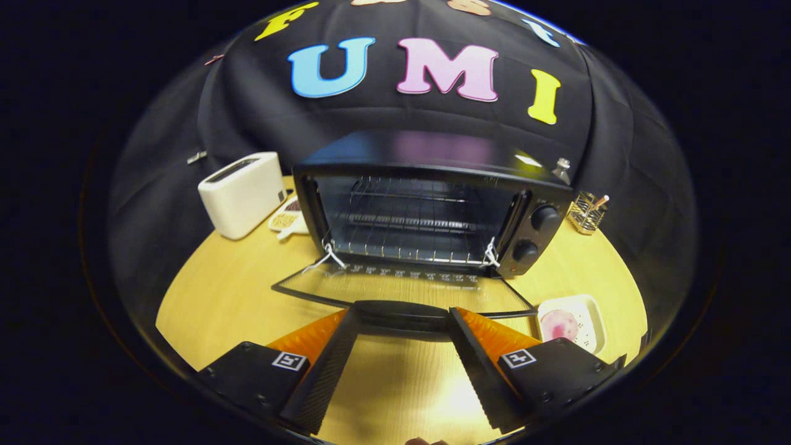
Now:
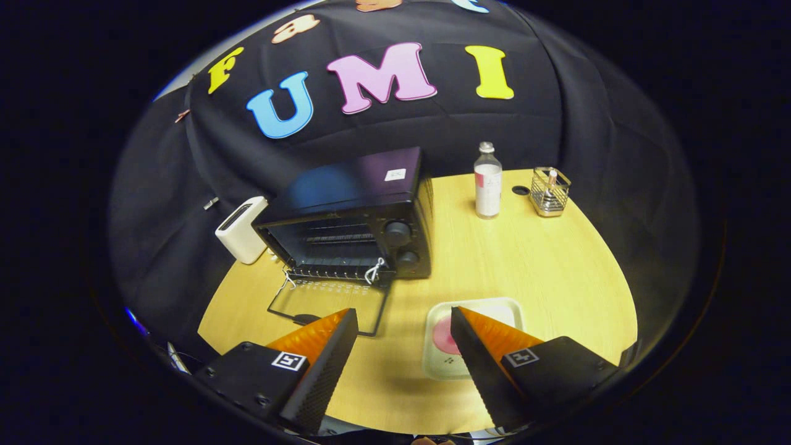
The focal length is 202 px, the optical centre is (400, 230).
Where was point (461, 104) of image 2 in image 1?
[512, 117]
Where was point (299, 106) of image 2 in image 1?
[350, 69]
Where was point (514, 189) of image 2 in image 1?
hidden
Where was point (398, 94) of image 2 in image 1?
[460, 89]
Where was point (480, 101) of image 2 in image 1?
[528, 119]
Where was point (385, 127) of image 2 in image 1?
[435, 117]
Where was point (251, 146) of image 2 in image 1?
[270, 100]
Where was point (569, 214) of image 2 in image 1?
[596, 234]
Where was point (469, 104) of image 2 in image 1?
[518, 119]
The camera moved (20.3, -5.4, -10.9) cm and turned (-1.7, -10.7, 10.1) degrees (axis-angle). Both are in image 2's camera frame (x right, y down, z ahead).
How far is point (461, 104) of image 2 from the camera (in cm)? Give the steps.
In image 1: (512, 117)
Lens distortion: too large to triangulate
Depth by eye ≈ 58.6 cm
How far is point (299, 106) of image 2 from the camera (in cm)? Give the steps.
In image 1: (350, 69)
Lens distortion: too large to triangulate
Depth by eye ≈ 57.8 cm
